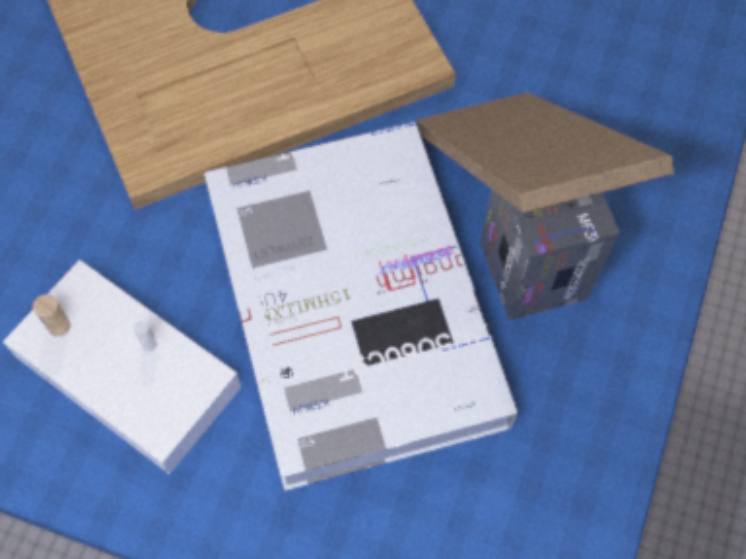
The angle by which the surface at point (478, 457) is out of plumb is 90 degrees.
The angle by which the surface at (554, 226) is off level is 0 degrees.
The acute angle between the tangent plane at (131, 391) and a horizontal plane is 0 degrees.
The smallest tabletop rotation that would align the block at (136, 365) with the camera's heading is 55 degrees.
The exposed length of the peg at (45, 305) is 1 in.
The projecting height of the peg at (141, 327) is 1 in.
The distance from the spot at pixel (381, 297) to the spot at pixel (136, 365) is 5 in.
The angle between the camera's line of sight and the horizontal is 66 degrees.
